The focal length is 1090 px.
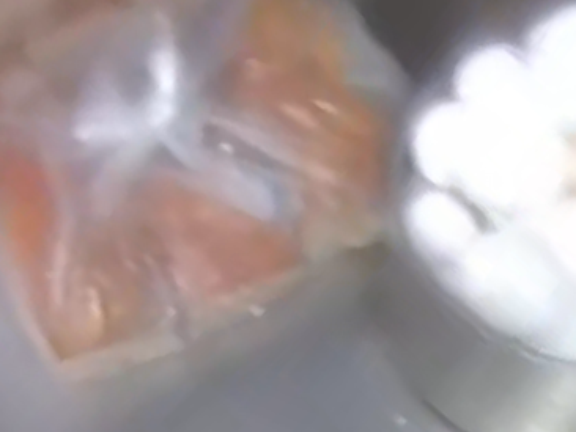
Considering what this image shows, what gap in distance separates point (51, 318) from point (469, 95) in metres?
0.235

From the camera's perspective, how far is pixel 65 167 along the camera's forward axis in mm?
572

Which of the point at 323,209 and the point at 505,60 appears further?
the point at 323,209

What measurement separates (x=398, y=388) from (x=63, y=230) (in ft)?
0.641

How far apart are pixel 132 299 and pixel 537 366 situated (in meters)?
0.217

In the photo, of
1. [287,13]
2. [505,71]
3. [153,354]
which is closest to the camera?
[505,71]

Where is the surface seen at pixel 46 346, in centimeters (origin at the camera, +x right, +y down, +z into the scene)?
(-11.9, 6.4, 55.2)

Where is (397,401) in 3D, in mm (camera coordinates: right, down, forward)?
(59, 99, 587)

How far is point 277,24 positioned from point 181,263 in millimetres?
161

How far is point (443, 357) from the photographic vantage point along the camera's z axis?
0.587 meters

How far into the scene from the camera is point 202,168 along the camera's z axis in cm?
58.6

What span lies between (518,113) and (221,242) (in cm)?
17.3

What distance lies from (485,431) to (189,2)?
298mm

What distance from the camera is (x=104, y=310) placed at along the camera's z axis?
560 millimetres

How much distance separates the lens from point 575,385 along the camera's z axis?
1.904 feet

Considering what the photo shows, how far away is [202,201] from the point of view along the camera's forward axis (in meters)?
0.584

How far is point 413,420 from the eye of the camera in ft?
1.917

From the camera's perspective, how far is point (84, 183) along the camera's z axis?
56.1cm

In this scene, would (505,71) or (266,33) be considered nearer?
(505,71)

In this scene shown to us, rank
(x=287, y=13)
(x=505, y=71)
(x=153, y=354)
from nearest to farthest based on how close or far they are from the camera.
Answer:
(x=505, y=71), (x=153, y=354), (x=287, y=13)

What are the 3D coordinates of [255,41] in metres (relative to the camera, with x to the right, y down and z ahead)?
(-0.018, -0.099, 0.614)

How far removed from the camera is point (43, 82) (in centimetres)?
62.0

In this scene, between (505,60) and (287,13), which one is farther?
(287,13)
